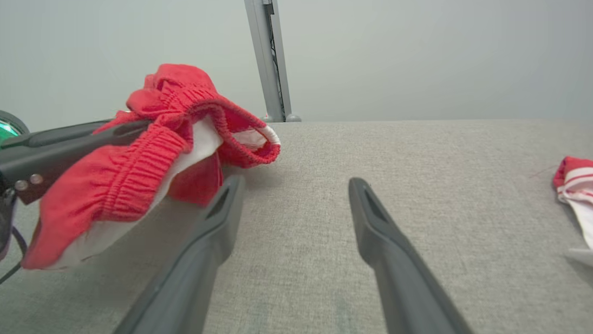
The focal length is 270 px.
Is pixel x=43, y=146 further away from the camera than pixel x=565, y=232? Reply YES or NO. NO.
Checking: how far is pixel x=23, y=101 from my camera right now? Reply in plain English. Measured from the camera, pixel x=23, y=101 is 0.790 m away.
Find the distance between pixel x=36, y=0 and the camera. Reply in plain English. Looking through the camera, pixel x=36, y=0 is about 0.598 m away.
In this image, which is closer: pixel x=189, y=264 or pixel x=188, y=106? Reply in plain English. Comparing pixel x=189, y=264 with pixel x=188, y=106, the nearer to the camera is pixel x=189, y=264.
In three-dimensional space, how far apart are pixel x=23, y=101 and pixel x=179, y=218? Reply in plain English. Pixel x=23, y=101 and pixel x=179, y=218 are 0.965 m apart.
